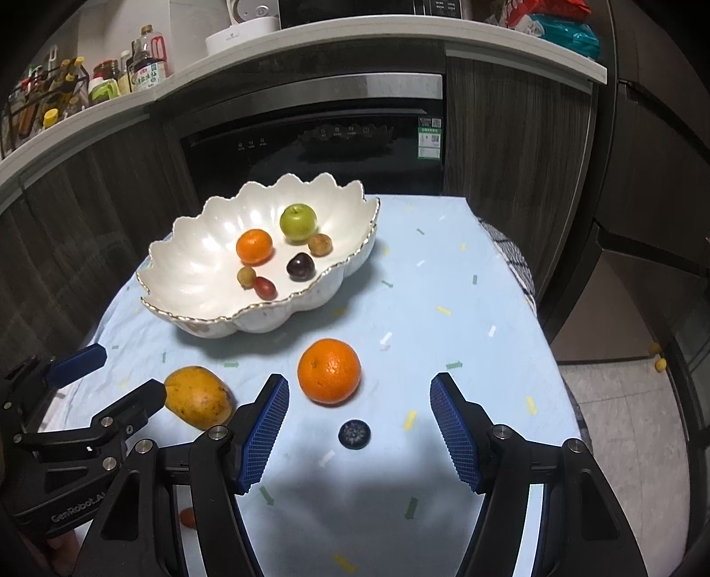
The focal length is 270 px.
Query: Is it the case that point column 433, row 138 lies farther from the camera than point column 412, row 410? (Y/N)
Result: Y
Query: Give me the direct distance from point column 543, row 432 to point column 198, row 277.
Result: around 395 mm
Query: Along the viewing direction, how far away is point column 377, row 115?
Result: around 412 mm
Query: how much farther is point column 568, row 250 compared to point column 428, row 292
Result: around 249 mm
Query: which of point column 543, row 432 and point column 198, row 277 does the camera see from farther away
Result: point column 198, row 277
